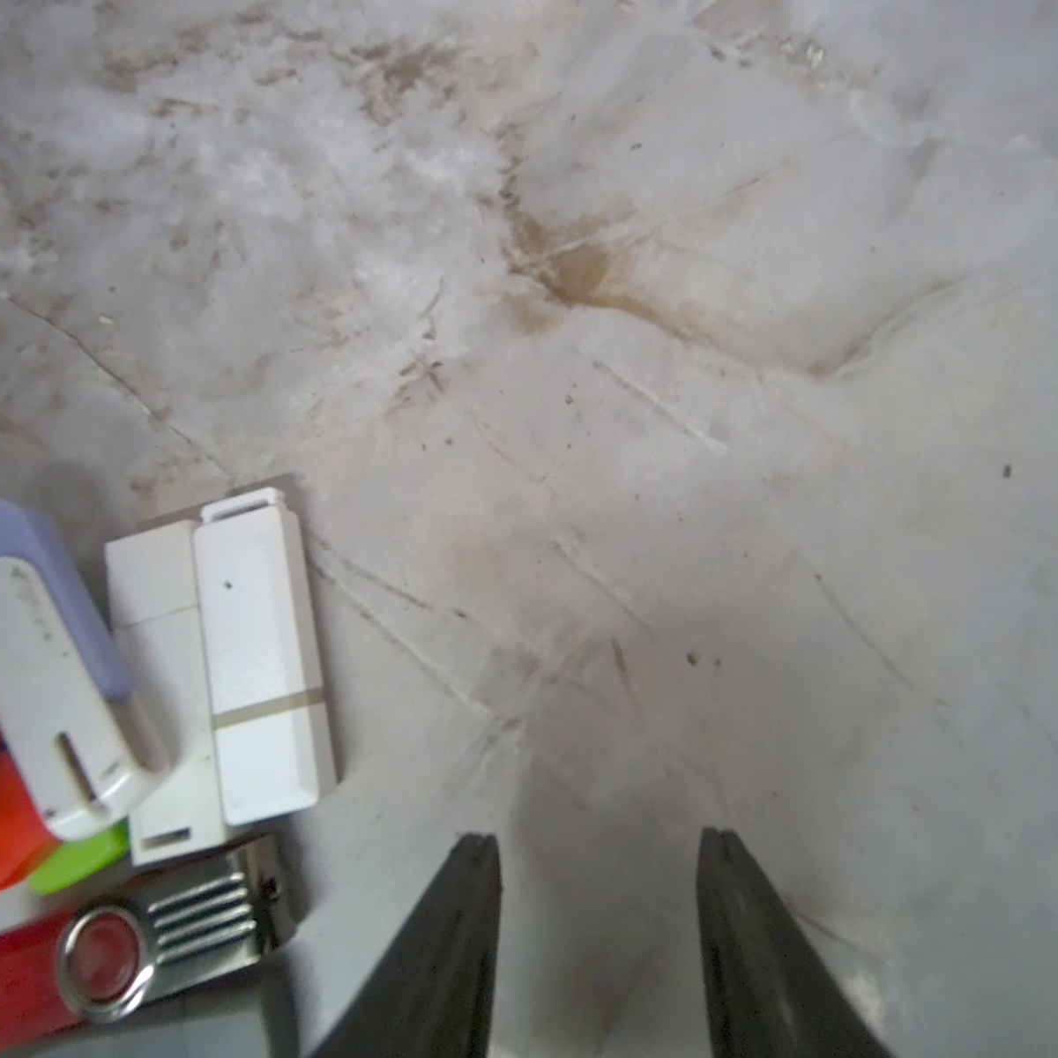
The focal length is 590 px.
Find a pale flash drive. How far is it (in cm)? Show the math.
Location: (246, 541)
Edge pixels: (206, 661), (317, 648)
Apparent size = sqrt((317 - 206)**2 + (661 - 648)**2) = 112 px
Real size ~ 2.0 cm
Depth = focal length * real size / apparent size = 590 * 2.0 / 112 = 10.5 cm
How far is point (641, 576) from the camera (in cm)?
11.1
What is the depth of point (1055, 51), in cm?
11.7
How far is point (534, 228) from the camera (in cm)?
12.3
